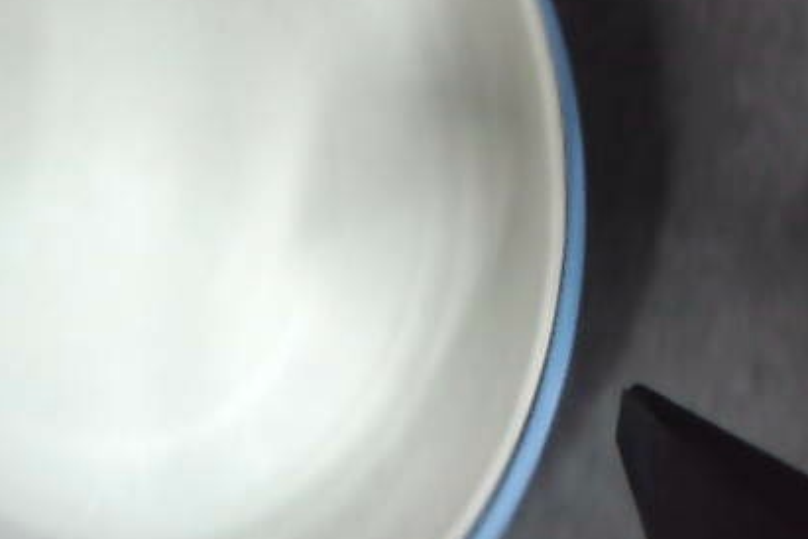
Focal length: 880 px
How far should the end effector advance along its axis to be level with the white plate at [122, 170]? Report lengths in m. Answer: 0.078 meters
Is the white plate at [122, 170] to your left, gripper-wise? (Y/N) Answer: Y
